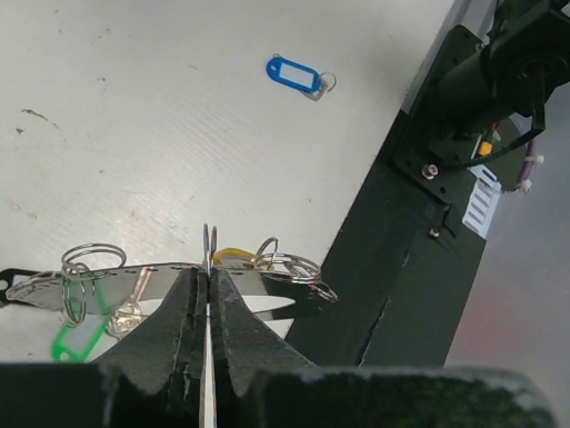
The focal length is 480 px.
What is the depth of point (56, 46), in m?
0.348
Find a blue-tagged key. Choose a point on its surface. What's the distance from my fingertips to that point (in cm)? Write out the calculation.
Where the fingertips would meet: pixel (209, 280), depth ≈ 14.9 cm
Blue-tagged key: pixel (291, 73), depth ≈ 40.5 cm
Forward = object depth - fingertip depth = 40.5 - 14.9 = 25.6 cm
Right of the fingertips ≈ 6.7 cm
Down from the fingertips ≈ -14.2 cm
Distance = sqrt(forward^2 + right^2 + down^2) = sqrt(25.6^2 + 6.7^2 + (-14.2)^2) = 30.0 cm
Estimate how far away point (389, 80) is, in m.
0.445
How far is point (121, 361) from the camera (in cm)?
7.6
